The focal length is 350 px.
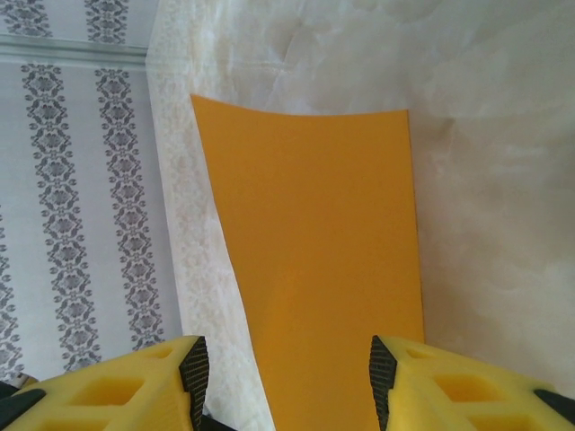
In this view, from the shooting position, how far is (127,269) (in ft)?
2.57

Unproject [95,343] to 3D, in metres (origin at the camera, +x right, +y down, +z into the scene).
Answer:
(-0.412, 0.266, 0.752)

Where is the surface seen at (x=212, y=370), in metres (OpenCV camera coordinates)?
(-0.121, 0.244, 0.568)

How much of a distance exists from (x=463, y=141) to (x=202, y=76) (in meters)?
0.35

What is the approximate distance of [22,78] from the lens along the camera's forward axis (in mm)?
713

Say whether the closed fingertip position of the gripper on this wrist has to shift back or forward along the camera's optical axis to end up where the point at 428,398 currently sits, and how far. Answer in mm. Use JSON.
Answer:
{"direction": "back", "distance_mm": 33}

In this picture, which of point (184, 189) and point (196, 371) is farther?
point (184, 189)

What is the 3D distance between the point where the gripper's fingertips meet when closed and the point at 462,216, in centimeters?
8.9

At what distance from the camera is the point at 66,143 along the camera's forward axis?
2.437 ft

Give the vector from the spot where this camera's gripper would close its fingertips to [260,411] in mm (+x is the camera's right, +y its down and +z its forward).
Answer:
(-31, 174, 289)

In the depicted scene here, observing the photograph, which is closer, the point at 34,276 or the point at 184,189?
the point at 184,189

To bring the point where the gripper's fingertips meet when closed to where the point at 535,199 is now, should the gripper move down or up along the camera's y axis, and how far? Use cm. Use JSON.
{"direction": "up", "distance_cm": 4.2}

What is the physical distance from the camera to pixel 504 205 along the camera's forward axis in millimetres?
123

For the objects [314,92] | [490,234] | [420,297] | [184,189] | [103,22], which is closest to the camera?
[490,234]

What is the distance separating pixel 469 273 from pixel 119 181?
793mm

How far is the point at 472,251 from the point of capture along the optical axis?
0.14m

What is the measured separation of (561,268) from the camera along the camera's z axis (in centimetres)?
10.9

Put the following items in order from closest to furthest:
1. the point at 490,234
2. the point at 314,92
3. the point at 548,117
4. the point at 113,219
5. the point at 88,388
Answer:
the point at 88,388, the point at 548,117, the point at 490,234, the point at 314,92, the point at 113,219

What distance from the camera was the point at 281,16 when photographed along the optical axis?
0.24 metres

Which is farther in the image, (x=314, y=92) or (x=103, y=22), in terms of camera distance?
(x=103, y=22)

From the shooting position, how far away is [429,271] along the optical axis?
0.15 meters

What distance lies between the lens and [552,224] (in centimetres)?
11.0

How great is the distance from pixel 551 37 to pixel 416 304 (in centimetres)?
11.2

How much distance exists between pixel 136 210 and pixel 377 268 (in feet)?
2.41

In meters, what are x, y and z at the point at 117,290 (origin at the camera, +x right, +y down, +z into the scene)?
(-0.375, 0.157, 0.774)

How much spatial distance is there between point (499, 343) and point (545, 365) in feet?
0.05

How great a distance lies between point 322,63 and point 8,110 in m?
0.77
